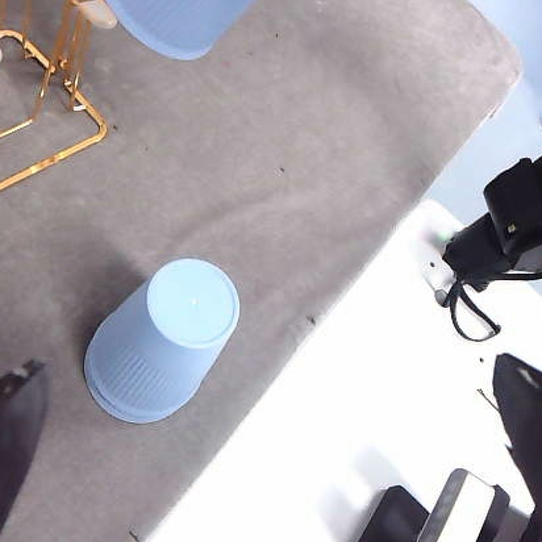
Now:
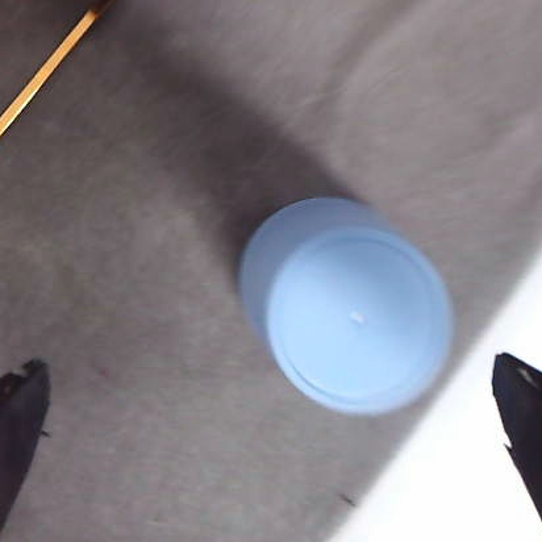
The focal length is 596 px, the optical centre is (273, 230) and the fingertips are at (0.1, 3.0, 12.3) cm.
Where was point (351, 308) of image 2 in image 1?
[194, 298]
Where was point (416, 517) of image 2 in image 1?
out of view
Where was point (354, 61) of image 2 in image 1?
[184, 238]
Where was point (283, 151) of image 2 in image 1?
[132, 278]
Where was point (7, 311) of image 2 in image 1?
out of view
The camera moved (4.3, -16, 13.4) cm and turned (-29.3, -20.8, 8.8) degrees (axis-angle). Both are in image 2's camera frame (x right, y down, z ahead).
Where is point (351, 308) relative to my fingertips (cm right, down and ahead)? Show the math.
Match in image 1: (194, 298)
Lens distortion: small
With the camera's turn undone = (194, 298) rotated by (29.3, 20.8, -8.8) degrees = (407, -30)
Shift in y = -30 - 308 = -338 px
Pixels from centre = -30 - 230 = -260 px
Depth = (focal length * move down - pixels from centre * move ahead) / shift = (596 * (-16) - (-260) * 13.4) / (-338) = (-9536 - (-3484)) / (-338) = -6052 / (-338) = 17.9 cm
Right of the camera = (x - centre x) * depth / focal length = (351 - 273) * 17.9 / 596 = 2.3 cm
Down from the camera = (y - centre y) * depth / focal length = (308 - 230) * 17.9 / 596 = 2.3 cm
From the fingertips = (right, down, depth) - fingertips = (2.3, 2.3, 17.9) - (0.1, 3.0, 12.3) = (2.2, -0.7, 5.6) cm
Would the fingertips close on that exact spot? no
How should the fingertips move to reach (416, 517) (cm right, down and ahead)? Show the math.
Match in image 1: out of view, so can't triangulate
Depth by eye ~ 31.4 cm
Right of the camera = (x - centre x) * depth / focal length = (416 - 273) * 31.4 / 596 = 7.5 cm
Down from the camera = (y - centre y) * depth / focal length = (517 - 230) * 31.4 / 596 = 15.1 cm
From the fingertips = (right, down, depth) - fingertips = (7.5, 15.1, 31.4) - (0.1, 3.0, 12.3) = (7.4, 12.1, 19.1) cm
Would the fingertips close on that exact spot? no
